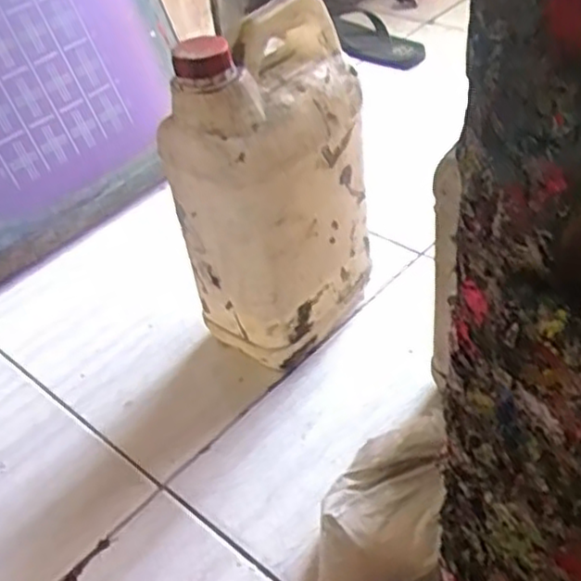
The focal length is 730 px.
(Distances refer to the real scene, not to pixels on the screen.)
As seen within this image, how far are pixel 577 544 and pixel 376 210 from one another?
1.400 metres

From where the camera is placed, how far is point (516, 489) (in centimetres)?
27.7

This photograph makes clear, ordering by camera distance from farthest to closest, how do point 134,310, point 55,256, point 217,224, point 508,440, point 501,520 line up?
point 55,256
point 134,310
point 217,224
point 501,520
point 508,440

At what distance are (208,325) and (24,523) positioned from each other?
0.834 feet

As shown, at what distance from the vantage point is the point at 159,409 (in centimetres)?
73.4

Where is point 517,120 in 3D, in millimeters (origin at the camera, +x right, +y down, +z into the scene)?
(58, -43, 183)

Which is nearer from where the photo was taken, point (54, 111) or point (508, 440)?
point (508, 440)

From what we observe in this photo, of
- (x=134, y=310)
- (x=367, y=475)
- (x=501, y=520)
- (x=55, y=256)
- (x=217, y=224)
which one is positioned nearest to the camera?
(x=501, y=520)

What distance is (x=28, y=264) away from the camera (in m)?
0.933

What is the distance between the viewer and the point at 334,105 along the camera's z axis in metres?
0.638

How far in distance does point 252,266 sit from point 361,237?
0.146m

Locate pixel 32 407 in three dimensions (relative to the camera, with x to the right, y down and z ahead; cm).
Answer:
(-26.7, 12.1, 76.2)

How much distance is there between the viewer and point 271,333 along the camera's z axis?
70.6 centimetres

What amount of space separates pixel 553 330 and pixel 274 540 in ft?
1.507

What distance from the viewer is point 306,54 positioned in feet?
2.185

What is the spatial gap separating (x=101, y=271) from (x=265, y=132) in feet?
1.303

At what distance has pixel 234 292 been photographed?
2.283 feet

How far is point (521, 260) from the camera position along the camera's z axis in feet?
0.696

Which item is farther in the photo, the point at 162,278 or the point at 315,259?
the point at 162,278

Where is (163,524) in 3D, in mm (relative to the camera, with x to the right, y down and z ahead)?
(-109, 201, 635)

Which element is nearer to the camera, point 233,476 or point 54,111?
point 233,476

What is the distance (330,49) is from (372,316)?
29.1cm

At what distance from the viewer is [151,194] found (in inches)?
40.52
